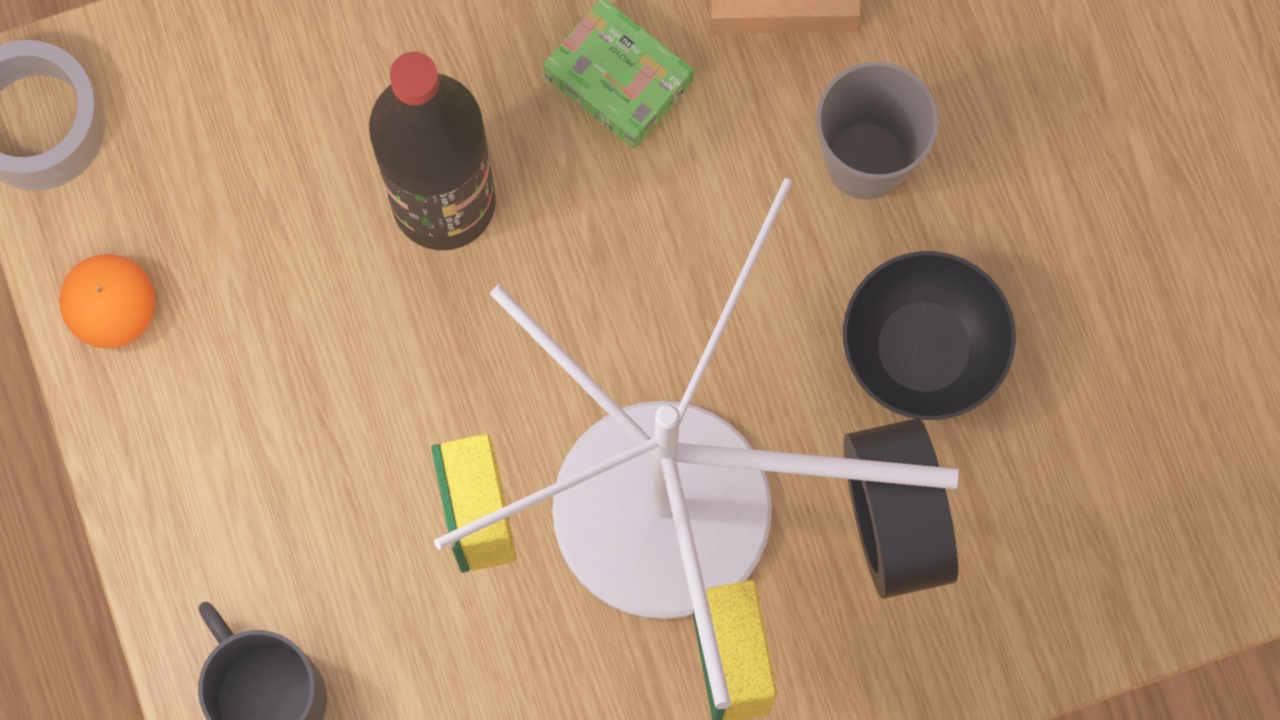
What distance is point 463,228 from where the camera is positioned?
6.916ft

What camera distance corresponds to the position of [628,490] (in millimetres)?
2102

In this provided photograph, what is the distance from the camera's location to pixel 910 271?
2.126m

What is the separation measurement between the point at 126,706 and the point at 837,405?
0.967 meters

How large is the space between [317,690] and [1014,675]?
0.487m

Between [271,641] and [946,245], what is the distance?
560 millimetres

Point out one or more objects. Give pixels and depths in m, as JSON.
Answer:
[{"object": "bottle", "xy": [432, 155], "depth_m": 1.950}]

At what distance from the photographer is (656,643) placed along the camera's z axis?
6.869 ft

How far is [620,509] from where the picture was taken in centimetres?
209.9

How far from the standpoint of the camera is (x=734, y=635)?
1847 millimetres

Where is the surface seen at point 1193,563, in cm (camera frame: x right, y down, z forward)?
(39.2, 14.4, 210.7)

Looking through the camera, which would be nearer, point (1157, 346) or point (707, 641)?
point (707, 641)

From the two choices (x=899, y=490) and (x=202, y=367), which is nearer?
(x=899, y=490)

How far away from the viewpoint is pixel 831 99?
6.863 ft

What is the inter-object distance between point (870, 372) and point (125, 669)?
0.992 m

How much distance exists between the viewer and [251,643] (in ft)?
6.728

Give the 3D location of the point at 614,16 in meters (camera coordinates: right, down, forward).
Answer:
(-0.018, -0.249, 2.159)
